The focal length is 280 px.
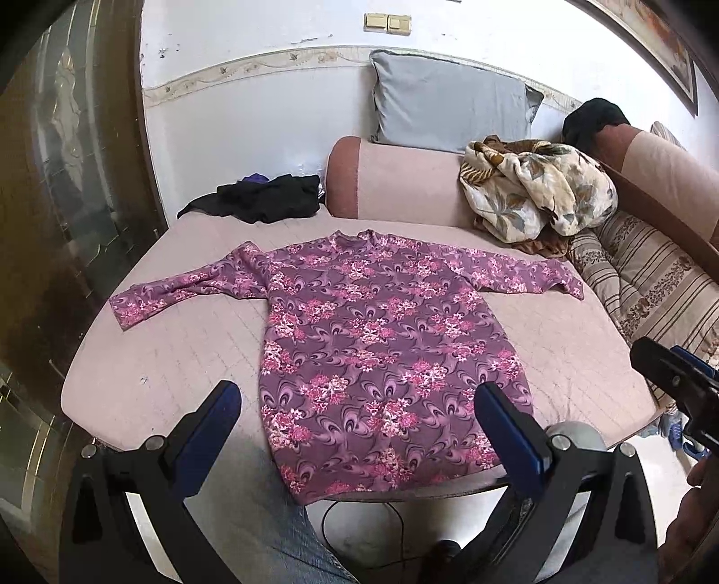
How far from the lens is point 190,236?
2.276 ft

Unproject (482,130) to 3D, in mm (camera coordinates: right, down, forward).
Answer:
(429, -593, 758)

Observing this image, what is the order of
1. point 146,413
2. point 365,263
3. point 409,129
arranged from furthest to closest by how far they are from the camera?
point 409,129 > point 365,263 > point 146,413

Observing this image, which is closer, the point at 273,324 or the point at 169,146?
the point at 273,324

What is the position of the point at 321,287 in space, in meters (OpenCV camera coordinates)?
(-0.071, -0.026, 0.531)

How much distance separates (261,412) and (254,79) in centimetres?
110.1

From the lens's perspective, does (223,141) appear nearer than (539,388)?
No

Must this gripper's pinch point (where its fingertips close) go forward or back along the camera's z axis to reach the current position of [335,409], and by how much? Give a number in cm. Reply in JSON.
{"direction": "forward", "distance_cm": 21.2}

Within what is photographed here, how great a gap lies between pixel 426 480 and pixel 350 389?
0.528 ft

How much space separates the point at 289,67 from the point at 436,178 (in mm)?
689

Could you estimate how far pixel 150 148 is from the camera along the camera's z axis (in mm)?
808

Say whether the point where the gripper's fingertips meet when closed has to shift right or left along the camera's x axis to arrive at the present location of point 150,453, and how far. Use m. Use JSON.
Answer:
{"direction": "left", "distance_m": 0.061}

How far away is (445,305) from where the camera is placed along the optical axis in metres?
0.51

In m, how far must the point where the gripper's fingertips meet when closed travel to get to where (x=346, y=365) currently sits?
0.26

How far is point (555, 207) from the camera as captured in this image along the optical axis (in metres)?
0.58

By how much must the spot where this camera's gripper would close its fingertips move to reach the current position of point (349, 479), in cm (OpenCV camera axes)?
(-1.0, 16.2, 13.1)

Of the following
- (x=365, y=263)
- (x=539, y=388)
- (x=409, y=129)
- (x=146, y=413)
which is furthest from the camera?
(x=409, y=129)

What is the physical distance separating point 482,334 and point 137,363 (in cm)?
61.4

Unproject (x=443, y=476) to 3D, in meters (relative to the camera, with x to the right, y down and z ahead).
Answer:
(0.109, 0.224, 0.291)

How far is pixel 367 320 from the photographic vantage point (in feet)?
1.56

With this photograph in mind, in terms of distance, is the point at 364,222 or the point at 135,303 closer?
the point at 135,303

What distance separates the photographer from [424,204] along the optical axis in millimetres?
791

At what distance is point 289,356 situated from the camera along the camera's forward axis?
391 millimetres

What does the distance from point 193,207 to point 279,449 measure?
87.0 cm

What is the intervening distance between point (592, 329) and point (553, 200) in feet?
1.17

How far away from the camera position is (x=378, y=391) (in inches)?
14.18

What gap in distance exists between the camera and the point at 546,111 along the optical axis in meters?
0.74
